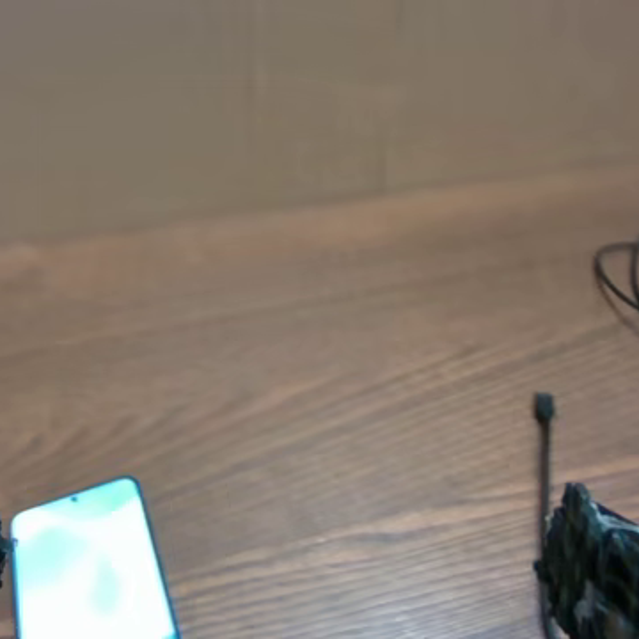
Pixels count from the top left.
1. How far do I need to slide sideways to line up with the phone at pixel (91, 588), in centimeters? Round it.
Estimate: 10 cm to the left.
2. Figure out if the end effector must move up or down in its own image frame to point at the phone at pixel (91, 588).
Down, in its own frame.
